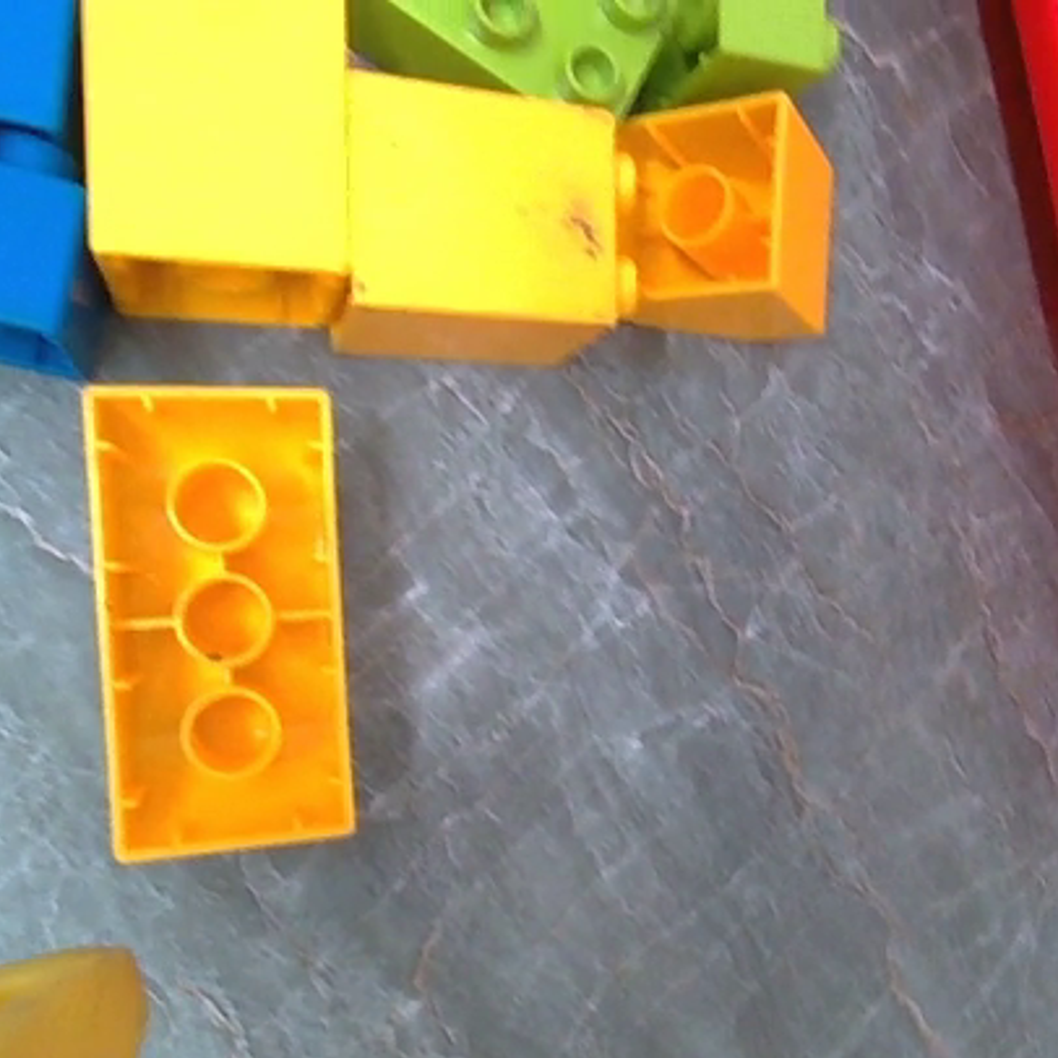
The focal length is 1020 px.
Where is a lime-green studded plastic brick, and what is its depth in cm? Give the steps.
Location: (566, 50)
Edge pixels: (366, 57), (655, 57)
Span in the image = 655 - 366 = 289 px
Real span ≈ 4.7 cm
Distance from the camera = focal length * real span / span in the image = 1020 * 4.7 / 289 = 16.6 cm
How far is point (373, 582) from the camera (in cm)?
16.9
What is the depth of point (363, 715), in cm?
16.9
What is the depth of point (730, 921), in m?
0.194
